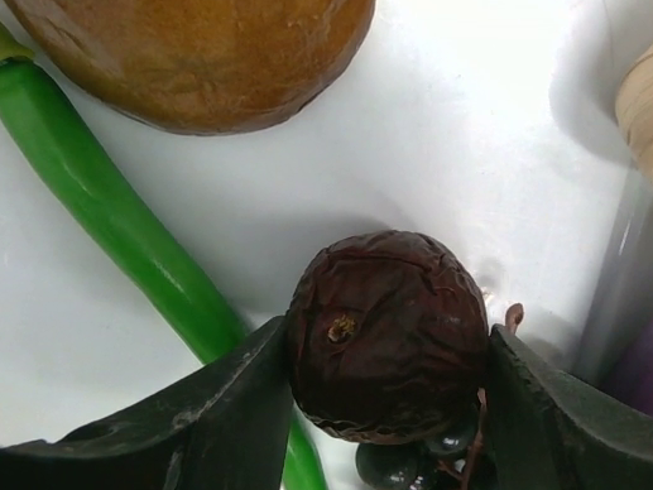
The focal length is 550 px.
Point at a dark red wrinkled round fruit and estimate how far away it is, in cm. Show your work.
Location: (385, 323)
Edges: (374, 233), (400, 442)
Size in pixels = √((400 - 374)² + (442 - 233)²) = 211 px
Real size ≈ 4.9 cm
Distance from the camera = focal length × real size / size in pixels = 550 × 4.9 / 211 = 12.8 cm
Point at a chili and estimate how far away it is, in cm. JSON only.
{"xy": [81, 176], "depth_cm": 11.7}
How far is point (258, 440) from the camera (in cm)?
10.9
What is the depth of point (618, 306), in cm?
16.9
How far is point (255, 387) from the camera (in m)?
0.107
